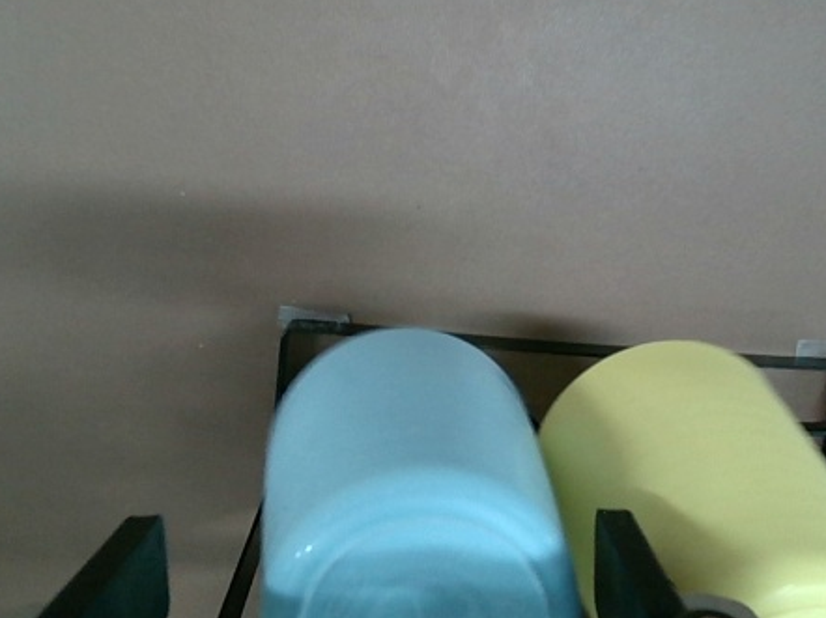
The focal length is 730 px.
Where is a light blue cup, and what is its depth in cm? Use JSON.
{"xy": [417, 575], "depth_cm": 14.0}
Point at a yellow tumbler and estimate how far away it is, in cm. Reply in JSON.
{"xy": [671, 432], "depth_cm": 18.1}
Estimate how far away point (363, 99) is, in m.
0.270
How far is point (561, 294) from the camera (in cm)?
28.9
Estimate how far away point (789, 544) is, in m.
0.145
